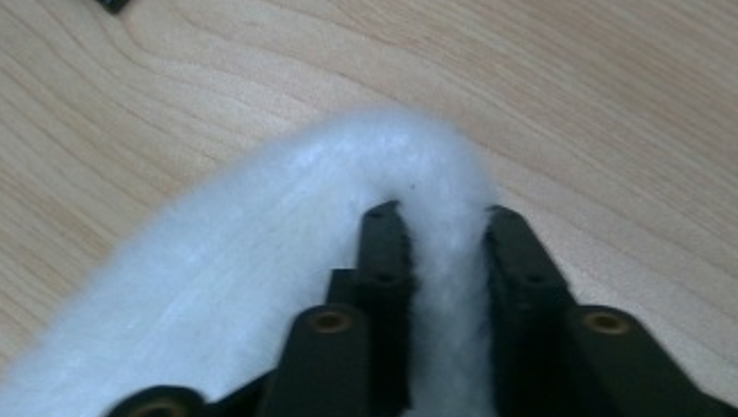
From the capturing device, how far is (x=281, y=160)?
11.7 centimetres

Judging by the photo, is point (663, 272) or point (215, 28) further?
point (215, 28)

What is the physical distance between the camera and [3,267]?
0.136m

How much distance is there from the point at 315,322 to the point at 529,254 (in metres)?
0.037

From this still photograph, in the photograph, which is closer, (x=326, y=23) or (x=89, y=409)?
(x=89, y=409)

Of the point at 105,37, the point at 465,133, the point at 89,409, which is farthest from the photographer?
the point at 105,37

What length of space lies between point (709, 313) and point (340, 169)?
90 millimetres

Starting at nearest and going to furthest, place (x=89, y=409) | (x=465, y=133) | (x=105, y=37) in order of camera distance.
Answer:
(x=89, y=409), (x=465, y=133), (x=105, y=37)

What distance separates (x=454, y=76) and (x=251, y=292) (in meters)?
0.074

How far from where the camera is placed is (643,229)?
114 mm

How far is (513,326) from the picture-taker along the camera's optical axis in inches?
2.87

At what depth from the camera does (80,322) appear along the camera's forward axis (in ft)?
0.414

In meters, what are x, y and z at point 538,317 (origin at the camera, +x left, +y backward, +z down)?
(-0.025, -0.072, 0.016)

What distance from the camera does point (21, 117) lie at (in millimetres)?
144

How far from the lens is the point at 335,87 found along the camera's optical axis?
13.3cm

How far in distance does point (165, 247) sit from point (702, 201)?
0.414ft

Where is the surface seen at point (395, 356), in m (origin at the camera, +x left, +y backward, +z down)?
(-0.004, -0.077, 0.023)

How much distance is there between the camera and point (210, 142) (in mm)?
135

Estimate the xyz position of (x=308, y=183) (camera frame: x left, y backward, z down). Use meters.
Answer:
(0.013, -0.109, -0.005)

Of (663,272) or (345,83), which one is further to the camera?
(345,83)

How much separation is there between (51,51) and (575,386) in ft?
0.527

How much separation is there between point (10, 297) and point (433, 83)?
124 mm

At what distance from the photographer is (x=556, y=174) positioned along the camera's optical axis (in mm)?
120
